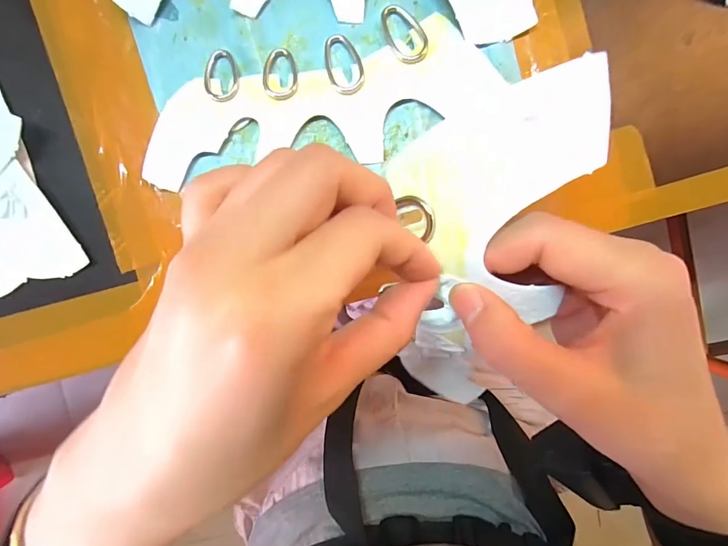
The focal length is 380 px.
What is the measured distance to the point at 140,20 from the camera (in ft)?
0.70

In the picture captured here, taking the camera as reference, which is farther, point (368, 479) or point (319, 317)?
point (368, 479)

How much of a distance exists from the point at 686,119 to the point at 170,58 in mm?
295

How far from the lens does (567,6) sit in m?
0.21

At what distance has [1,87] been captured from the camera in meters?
0.22

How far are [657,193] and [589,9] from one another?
10.9cm

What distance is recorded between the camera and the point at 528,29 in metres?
0.21

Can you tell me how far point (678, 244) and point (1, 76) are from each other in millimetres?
1033

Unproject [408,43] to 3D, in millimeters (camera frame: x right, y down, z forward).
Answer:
(25, -128, 211)

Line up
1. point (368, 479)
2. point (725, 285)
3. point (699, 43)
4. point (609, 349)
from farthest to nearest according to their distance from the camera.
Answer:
point (725, 285) > point (368, 479) > point (699, 43) > point (609, 349)

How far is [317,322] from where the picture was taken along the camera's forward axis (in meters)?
0.10

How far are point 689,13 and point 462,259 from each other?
21.4 centimetres

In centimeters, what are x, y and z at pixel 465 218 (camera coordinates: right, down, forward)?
(3.6, -1.9, 13.3)

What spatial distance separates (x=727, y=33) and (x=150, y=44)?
325 mm

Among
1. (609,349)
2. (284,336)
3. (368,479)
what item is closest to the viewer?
(284,336)

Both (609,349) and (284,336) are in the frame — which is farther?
(609,349)

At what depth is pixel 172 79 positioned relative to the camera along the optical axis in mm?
219

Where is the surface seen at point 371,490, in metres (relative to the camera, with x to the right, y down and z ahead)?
(0.006, 0.175, 0.305)

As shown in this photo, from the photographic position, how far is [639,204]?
0.22 m

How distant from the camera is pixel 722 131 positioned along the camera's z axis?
0.702 feet

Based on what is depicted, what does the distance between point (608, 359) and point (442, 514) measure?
0.24 m

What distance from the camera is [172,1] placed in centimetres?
21.4
